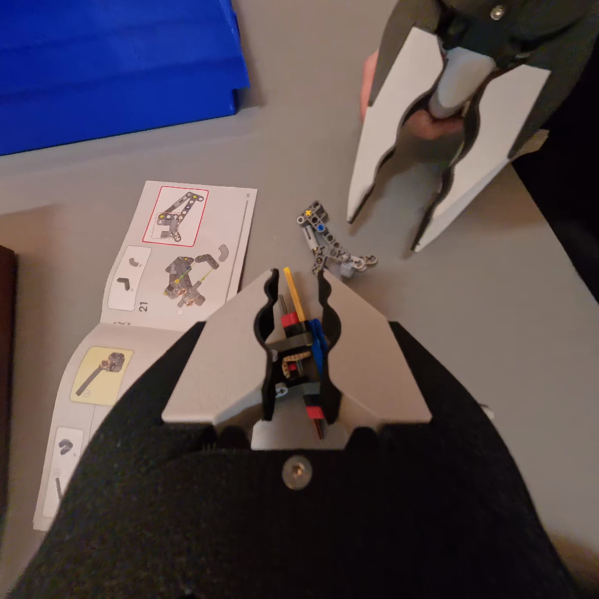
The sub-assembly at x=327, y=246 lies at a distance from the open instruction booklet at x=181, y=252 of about 120 mm.
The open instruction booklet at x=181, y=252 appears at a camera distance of 207 mm.
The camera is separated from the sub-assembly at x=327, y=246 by 197 mm.
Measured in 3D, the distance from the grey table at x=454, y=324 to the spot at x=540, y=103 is 136 mm.
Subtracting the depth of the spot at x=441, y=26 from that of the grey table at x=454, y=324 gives 56 mm.
